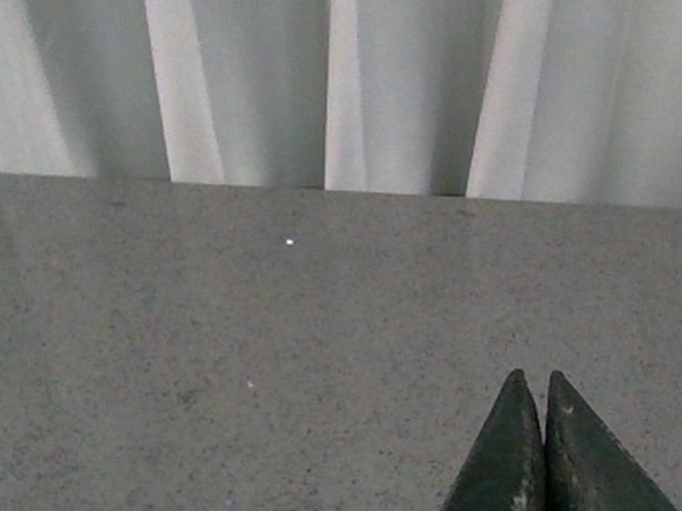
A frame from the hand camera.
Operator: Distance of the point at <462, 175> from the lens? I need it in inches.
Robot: 26.4 in
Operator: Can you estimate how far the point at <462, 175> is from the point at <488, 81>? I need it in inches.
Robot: 4.0 in
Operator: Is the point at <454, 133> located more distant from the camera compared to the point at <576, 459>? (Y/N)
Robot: Y
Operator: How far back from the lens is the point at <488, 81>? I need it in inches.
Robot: 23.3 in
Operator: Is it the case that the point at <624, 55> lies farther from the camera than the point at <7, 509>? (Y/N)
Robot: Y
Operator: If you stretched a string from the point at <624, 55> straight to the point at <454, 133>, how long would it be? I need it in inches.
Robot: 5.8 in
